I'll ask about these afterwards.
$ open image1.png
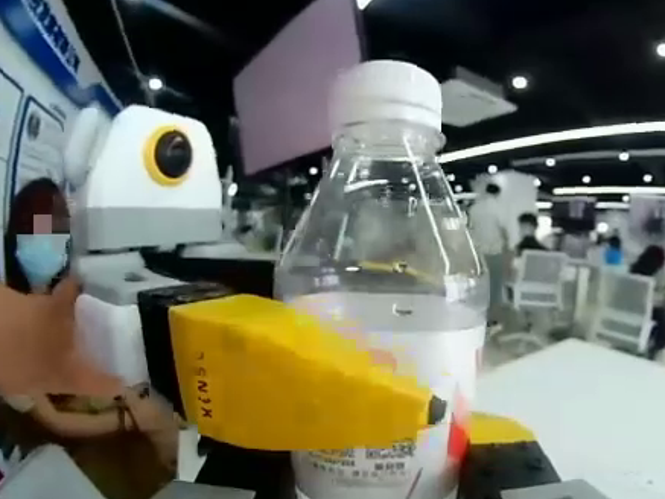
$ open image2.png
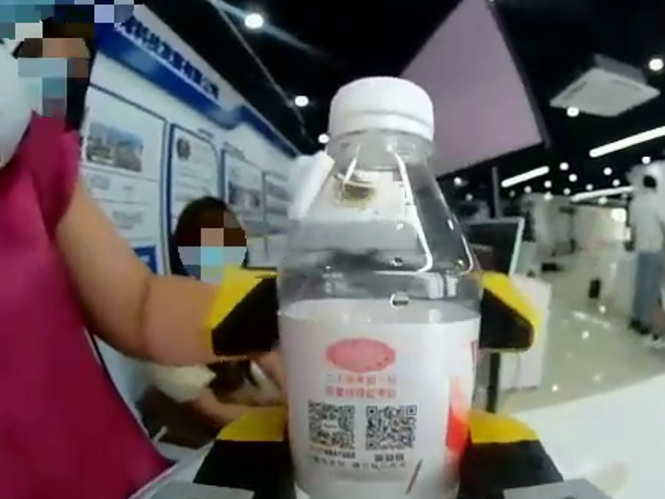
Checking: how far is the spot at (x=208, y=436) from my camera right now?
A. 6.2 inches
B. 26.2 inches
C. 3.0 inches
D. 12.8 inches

B

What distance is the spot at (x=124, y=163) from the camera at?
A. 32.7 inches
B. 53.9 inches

B

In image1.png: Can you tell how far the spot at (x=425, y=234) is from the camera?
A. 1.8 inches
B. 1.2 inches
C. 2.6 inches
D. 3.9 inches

C

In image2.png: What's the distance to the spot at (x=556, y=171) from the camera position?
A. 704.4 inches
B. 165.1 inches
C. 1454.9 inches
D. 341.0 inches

B

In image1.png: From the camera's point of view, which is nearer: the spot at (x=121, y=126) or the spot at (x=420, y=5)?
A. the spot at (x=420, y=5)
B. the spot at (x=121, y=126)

B

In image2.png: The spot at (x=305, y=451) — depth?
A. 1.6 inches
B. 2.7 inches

B

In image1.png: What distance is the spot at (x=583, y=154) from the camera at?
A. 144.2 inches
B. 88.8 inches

A

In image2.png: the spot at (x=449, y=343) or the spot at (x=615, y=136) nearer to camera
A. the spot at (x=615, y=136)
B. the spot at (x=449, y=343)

B

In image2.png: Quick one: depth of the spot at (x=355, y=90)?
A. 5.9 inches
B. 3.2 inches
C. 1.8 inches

B

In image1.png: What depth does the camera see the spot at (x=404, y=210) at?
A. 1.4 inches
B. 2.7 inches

B

